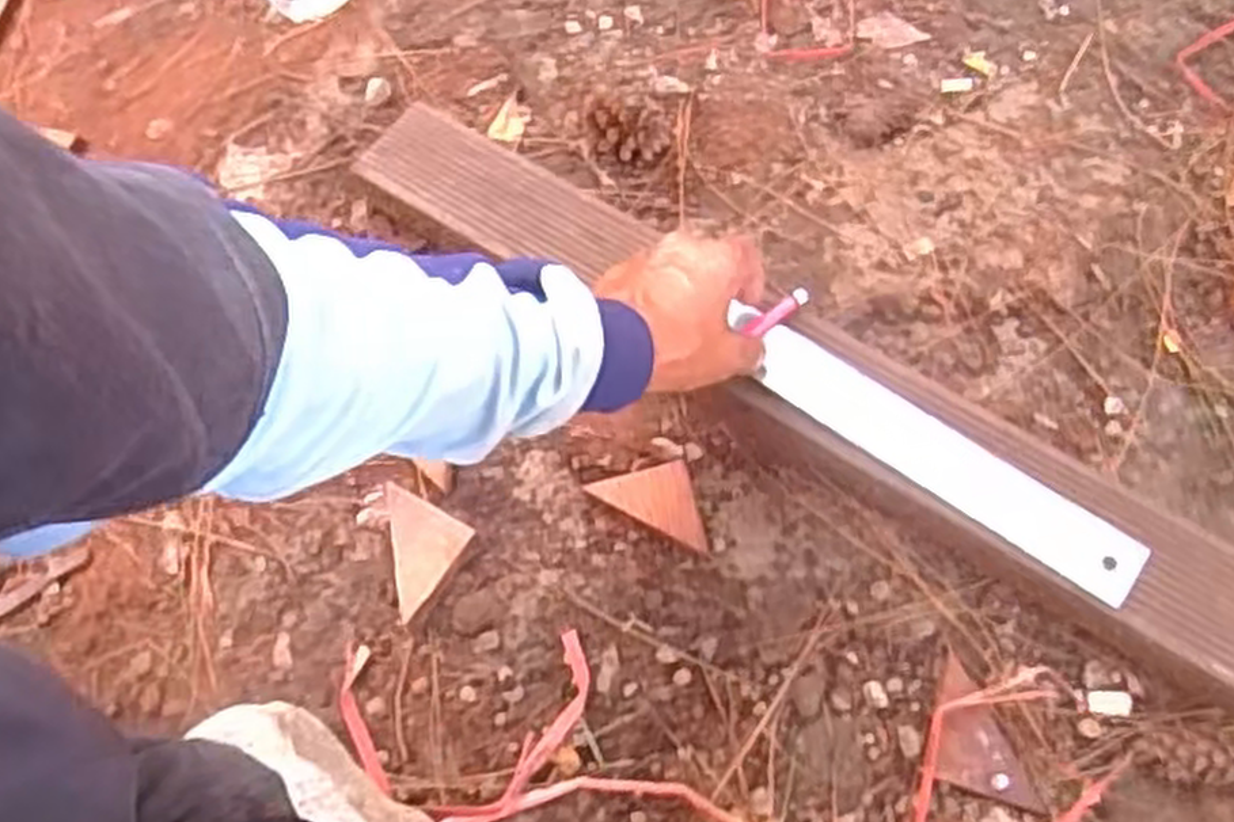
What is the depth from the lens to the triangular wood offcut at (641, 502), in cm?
61.0
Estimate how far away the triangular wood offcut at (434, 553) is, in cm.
59.4
